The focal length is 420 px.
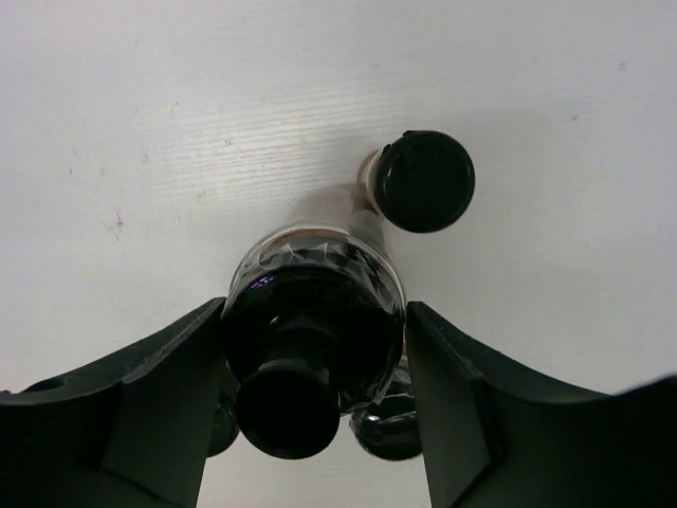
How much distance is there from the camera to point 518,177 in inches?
10.33

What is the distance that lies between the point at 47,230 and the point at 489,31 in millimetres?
312

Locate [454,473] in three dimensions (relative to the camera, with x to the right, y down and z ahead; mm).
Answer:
(27, 48, 93)

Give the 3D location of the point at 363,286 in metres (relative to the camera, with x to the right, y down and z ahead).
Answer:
(0.009, 0.008, 0.127)

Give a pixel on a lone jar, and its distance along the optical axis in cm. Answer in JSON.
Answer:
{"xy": [425, 180], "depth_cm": 16.4}

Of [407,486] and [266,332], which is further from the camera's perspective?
[407,486]

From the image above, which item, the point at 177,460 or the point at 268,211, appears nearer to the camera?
the point at 177,460

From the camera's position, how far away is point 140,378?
76 mm

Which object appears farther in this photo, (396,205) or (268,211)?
(268,211)

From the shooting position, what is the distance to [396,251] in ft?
0.905

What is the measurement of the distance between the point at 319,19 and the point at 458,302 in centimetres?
19.9

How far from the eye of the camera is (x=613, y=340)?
0.287m

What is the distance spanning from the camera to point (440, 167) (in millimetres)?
162

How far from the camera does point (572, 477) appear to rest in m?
0.054

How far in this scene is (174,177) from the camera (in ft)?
0.878

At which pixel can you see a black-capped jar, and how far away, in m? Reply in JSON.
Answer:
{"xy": [307, 365], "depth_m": 0.100}

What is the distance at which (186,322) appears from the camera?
0.115m

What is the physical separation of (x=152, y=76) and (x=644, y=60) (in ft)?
0.979

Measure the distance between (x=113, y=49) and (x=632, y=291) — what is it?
37.1 cm
